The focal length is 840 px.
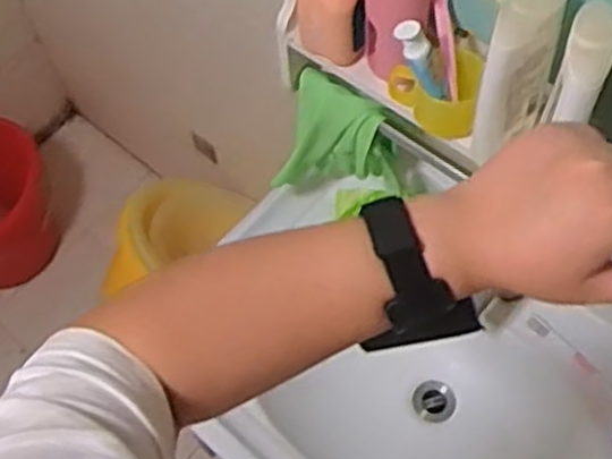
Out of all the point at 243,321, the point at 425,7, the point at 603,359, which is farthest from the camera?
the point at 603,359

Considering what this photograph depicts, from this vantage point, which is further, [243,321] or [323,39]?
[323,39]

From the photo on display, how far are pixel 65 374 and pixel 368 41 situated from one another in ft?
2.057

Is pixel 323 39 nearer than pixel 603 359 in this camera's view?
Yes

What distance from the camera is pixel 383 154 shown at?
1.056 metres

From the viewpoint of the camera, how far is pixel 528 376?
1.149m

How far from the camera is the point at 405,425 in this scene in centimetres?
122.2

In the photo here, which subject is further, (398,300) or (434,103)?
(434,103)

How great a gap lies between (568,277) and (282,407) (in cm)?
85.0

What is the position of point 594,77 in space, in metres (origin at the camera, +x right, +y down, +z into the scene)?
(0.233, -0.123, 0.673)

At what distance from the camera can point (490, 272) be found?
1.400 feet

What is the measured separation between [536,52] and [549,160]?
12.93 inches

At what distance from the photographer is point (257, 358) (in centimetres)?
42.2

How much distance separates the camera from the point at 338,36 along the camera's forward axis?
2.882 feet

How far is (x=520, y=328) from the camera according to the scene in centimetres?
114.0

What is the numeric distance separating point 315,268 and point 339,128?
0.642m

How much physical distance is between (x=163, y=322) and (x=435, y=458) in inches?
34.67

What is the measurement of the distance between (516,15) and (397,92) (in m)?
0.208

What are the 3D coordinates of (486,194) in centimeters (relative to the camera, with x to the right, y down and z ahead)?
(9.3, -1.9, 43.1)

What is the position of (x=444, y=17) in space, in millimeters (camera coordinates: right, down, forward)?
(141, -215, 839)

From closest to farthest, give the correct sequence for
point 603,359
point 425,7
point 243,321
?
point 243,321 → point 425,7 → point 603,359

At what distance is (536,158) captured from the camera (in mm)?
425

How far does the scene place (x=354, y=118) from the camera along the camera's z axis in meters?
1.035
